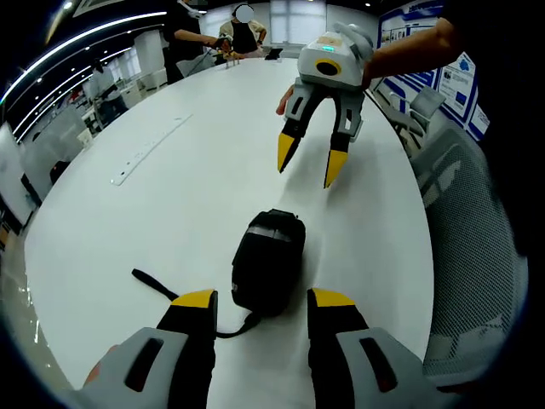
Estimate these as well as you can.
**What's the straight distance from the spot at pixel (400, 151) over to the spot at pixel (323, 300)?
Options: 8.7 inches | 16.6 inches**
16.6 inches

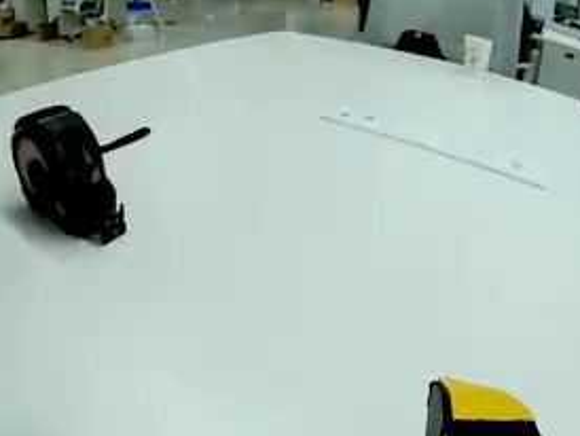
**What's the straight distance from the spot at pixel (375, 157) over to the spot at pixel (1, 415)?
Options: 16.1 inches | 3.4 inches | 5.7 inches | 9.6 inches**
16.1 inches

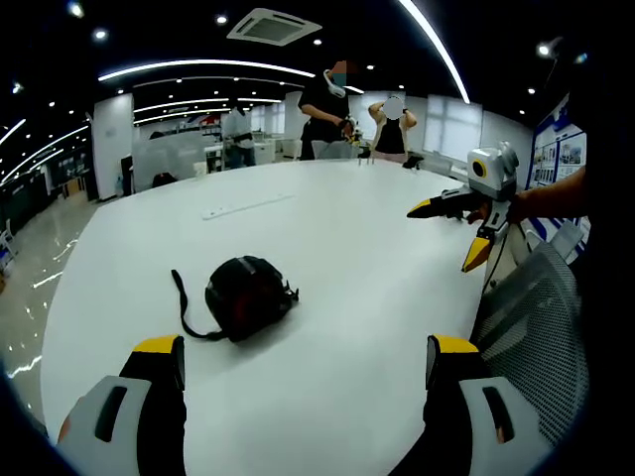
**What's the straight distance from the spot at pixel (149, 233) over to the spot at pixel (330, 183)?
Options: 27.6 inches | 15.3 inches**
27.6 inches

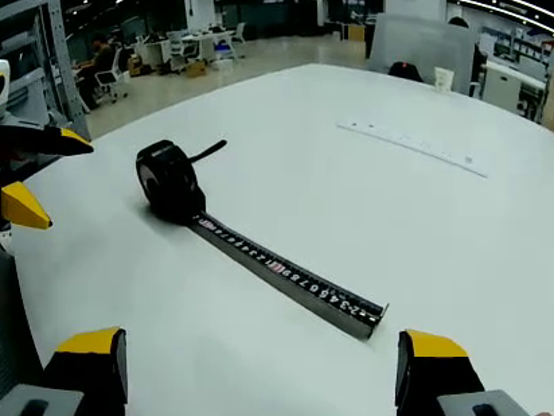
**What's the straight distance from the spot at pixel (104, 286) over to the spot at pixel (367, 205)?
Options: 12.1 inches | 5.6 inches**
12.1 inches

